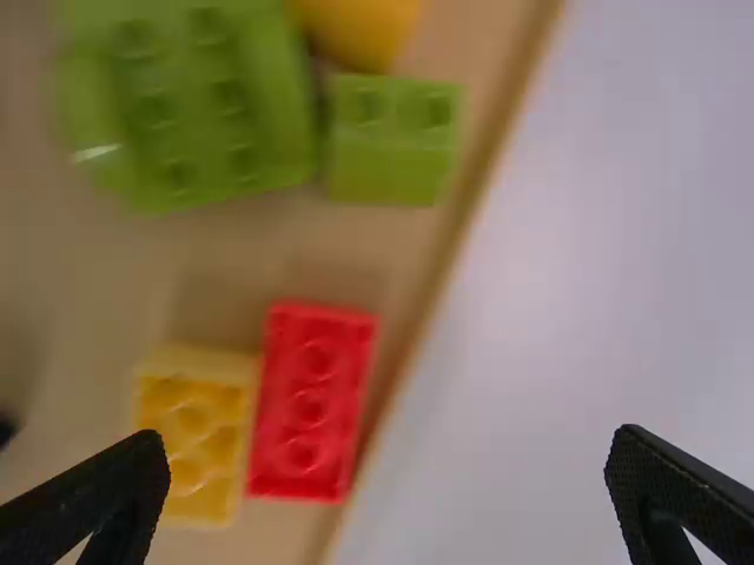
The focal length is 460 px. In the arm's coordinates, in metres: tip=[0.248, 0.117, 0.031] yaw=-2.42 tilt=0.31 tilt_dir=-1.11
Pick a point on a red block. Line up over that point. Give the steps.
Red block: pixel (313, 399)
Spot straight below the gripper: (375, 366)
Gap right in the image: about -0.020 m
Gap up in the image: about -0.010 m
Image right, in the arm's axes = (cos(yaw), sin(yaw)) = (cos(-2.42), sin(-2.42)) = (-0.751, -0.661)
Image up, in the arm's axes = (-sin(yaw), cos(yaw)) = (0.661, -0.751)
Move = gap right * image right + gap up * image up = -0.020 * (-0.751, -0.661) + (-0.010) * (0.661, -0.751) = (0.008, 0.021) m
Target = tip + move = (0.248, 0.117) + (0.008, 0.021) = (0.256, 0.138) m
Distance to move = sqrt(0.008^2 + 0.021^2) = 0.022 m
Lined up to begin with (within 0.02 m)? 0.022 >= 0.02, so no
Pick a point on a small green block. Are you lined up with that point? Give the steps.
Small green block: pixel (395, 143)
Spot straight below the gripper: (375, 366)
Gap right in the image: about 0.004 m
Gap up in the image: about 0.067 m
Image right, in the arm's axes = (cos(yaw), sin(yaw)) = (cos(-2.42), sin(-2.42)) = (-0.751, -0.661)
Image up, in the arm's axes = (-sin(yaw), cos(yaw)) = (0.661, -0.751)
Move = gap right * image right + gap up * image up = 0.004 * (-0.751, -0.661) + 0.067 * (0.661, -0.751) = (0.041, -0.053) m
Target = tip + move = (0.248, 0.117) + (0.041, -0.053) = (0.289, 0.064) m
Distance to move = sqrt(0.041^2 + (-0.053)^2) = 0.067 m
Lined up (within 0.02 m)? 0.067 >= 0.02, so no
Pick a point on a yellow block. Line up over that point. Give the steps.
Yellow block: pixel (194, 441)
Spot straight below the gripper: (375, 366)
Gap right in the image: about -0.053 m
Gap up in the image: about -0.017 m
Image right, in the arm's axes = (cos(yaw), sin(yaw)) = (cos(-2.42), sin(-2.42)) = (-0.751, -0.661)
Image up, in the arm's axes = (-sin(yaw), cos(yaw)) = (0.661, -0.751)
Move = gap right * image right + gap up * image up = -0.053 * (-0.751, -0.661) + (-0.017) * (0.661, -0.751) = (0.029, 0.048) m
Target = tip + move = (0.248, 0.117) + (0.029, 0.048) = (0.277, 0.165) m
Distance to move = sqrt(0.029^2 + 0.048^2) = 0.056 m
Lined up to begin with (within 0.02 m)? 0.056 >= 0.02, so no
